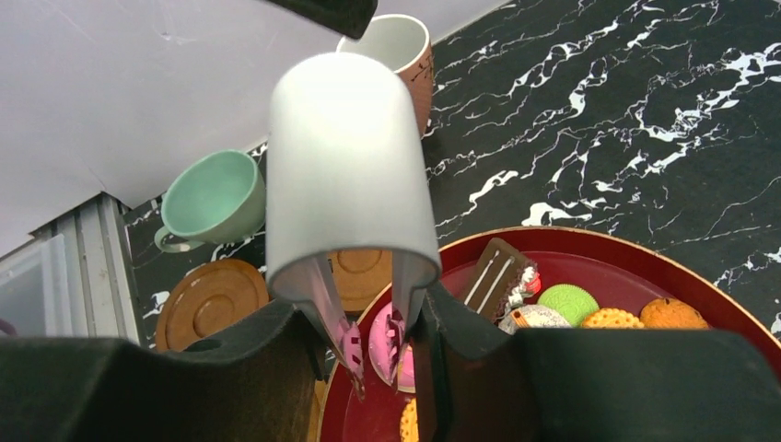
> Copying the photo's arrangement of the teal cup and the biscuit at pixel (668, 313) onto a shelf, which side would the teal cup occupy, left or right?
left
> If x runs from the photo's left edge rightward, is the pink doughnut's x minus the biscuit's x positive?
no
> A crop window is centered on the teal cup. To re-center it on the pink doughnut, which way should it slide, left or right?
right
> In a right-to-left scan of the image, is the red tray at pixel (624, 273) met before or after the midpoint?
before
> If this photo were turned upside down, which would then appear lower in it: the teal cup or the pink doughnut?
the teal cup
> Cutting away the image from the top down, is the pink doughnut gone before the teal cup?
no
